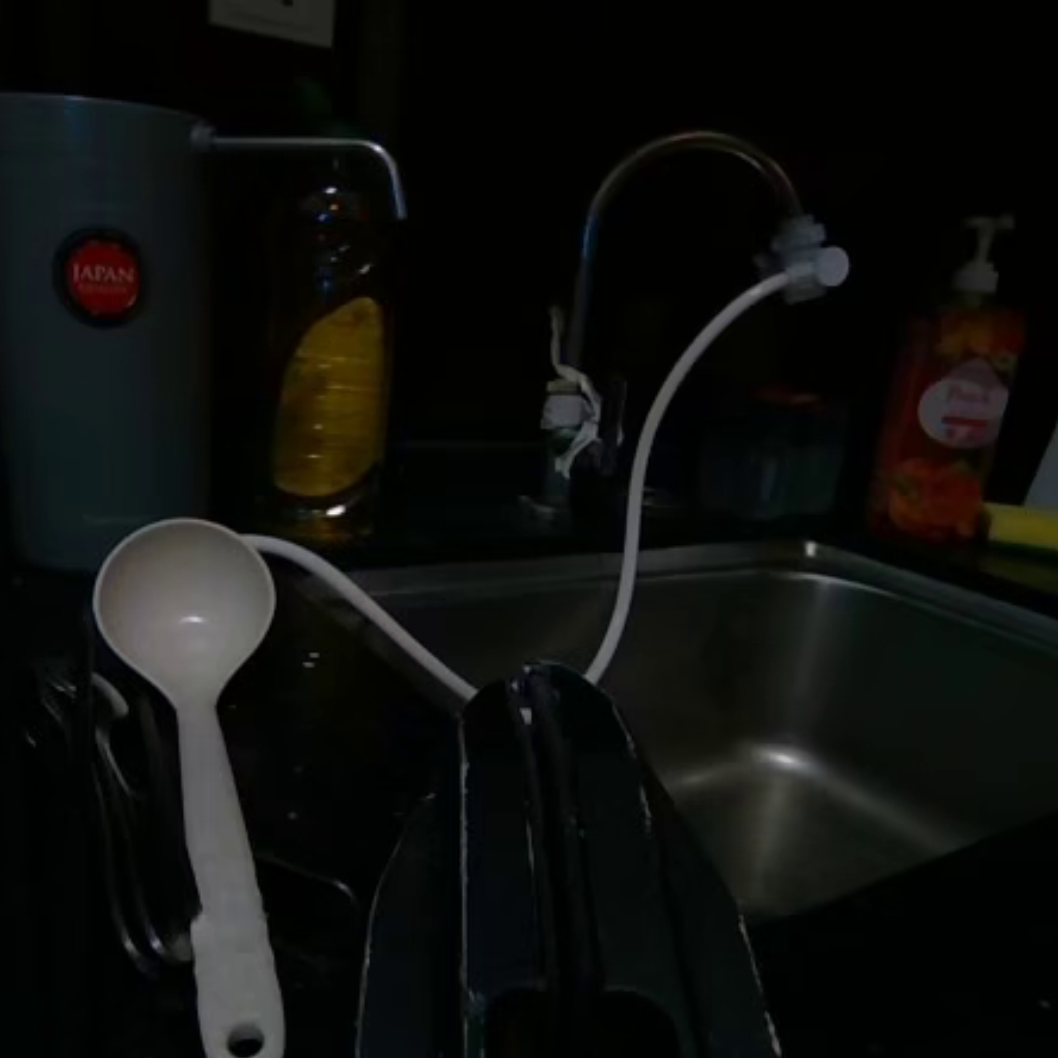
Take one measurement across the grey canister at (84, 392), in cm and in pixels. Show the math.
Actual size ≈ 23.1 cm
Opposite edges: (84, 98), (84, 568)
Apparent size = 568 - 98 = 470 px
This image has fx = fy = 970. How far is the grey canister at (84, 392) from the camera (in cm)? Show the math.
Distance from the camera = focal length × actual size / apparent size = 970 × 23.1 / 470 = 47.7 cm
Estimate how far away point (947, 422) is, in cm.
80.3
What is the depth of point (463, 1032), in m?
0.063
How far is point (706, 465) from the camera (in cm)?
87.0
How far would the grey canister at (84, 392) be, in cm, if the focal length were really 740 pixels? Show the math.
Distance from the camera = focal length × actual size / apparent size = 740 × 23.1 / 470 = 36.4 cm
